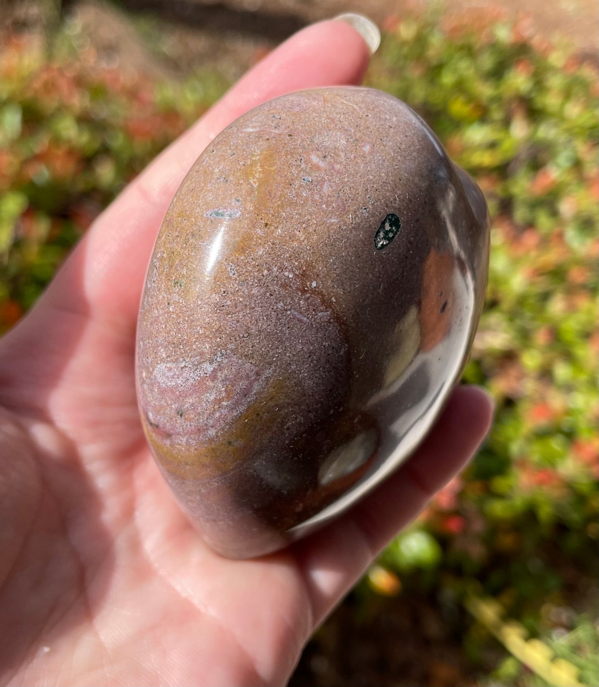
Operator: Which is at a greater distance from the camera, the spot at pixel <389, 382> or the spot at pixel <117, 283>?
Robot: spot at pixel <117, 283>
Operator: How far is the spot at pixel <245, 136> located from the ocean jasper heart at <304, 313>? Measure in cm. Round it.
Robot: 3
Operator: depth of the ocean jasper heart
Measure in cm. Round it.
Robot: 16
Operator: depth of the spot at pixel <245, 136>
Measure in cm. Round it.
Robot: 16
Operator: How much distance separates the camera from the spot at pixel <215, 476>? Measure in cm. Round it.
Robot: 17
